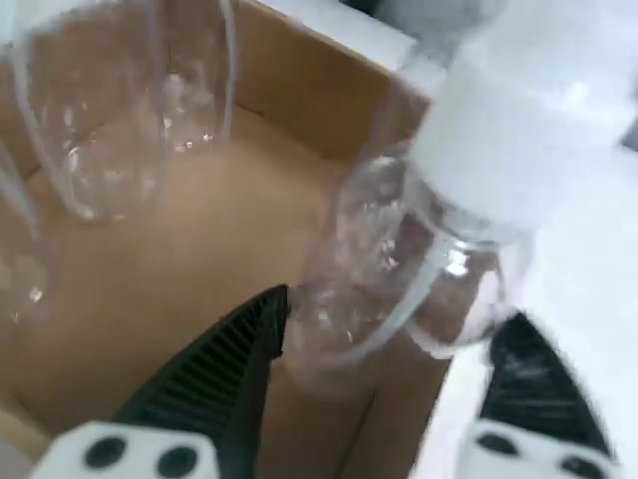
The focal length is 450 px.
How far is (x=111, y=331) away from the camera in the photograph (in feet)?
0.487

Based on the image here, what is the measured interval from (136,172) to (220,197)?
1.39 inches

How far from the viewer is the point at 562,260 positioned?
0.210 m

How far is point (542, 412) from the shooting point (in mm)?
84

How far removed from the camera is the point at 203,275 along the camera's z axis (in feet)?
0.546

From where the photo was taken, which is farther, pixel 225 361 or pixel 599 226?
pixel 599 226

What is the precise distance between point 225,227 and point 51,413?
3.30 inches

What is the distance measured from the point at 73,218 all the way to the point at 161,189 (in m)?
0.033

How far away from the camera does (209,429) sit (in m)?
0.083

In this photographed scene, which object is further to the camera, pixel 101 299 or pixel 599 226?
pixel 599 226

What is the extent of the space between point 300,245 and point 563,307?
117 mm

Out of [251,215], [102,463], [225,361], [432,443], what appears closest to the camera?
[102,463]

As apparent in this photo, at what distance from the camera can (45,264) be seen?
156 millimetres

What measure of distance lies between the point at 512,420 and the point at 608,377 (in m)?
0.129

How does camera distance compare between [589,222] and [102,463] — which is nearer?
[102,463]

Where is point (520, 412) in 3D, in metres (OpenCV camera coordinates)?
(0.036, 0.032, 0.083)

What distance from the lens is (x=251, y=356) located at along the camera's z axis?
0.330 feet

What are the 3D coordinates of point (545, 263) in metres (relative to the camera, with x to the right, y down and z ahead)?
(0.099, 0.011, 0.206)

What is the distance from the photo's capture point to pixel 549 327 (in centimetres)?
18.8

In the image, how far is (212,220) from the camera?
18.0 cm

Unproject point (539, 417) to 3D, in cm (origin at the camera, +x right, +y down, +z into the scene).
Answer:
(3.9, 3.2, 8.3)

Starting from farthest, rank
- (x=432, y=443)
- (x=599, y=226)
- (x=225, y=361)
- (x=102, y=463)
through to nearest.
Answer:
(x=599, y=226)
(x=432, y=443)
(x=225, y=361)
(x=102, y=463)

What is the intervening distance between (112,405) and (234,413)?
0.070 meters
